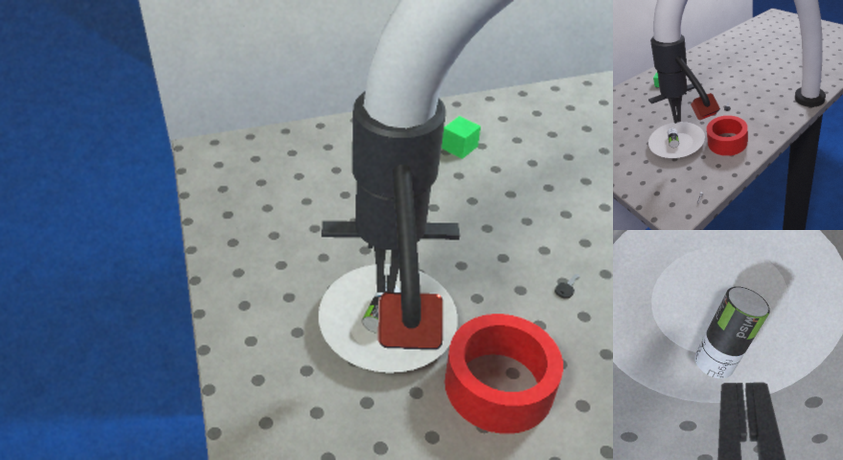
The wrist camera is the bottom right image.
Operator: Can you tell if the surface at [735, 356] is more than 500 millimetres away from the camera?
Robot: no
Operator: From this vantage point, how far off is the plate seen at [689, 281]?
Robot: 213 millimetres
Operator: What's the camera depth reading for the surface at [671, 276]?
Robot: 210 millimetres
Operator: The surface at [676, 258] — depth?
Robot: 202 millimetres
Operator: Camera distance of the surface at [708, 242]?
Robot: 194 millimetres
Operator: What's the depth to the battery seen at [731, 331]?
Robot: 207 millimetres
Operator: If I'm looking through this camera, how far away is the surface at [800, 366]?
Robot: 248 millimetres
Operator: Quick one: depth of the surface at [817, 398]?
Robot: 296 millimetres
